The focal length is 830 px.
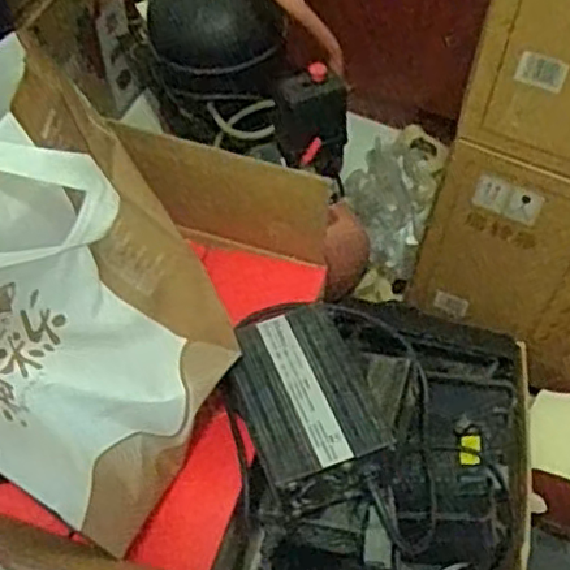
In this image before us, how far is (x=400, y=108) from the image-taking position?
1.369 metres

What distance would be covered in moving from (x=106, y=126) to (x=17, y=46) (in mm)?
99

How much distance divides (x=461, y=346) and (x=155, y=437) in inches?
15.24

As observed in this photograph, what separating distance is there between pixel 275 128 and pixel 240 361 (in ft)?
1.222

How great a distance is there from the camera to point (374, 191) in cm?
118.4

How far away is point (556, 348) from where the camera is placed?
1.007m

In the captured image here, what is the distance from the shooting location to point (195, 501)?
793mm

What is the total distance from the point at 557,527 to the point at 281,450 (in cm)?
42.7

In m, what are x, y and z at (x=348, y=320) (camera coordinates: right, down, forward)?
(0.070, 0.042, 0.904)

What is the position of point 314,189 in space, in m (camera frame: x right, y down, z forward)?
(0.031, -0.093, 0.860)

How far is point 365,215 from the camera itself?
1164 mm

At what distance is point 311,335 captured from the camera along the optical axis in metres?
0.783

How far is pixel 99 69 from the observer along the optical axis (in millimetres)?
1266

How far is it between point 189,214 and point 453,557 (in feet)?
1.517

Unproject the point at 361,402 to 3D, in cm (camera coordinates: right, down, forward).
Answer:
(6.8, 10.6, 72.5)

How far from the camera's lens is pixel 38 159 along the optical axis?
57.6 cm

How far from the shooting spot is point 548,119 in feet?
2.572
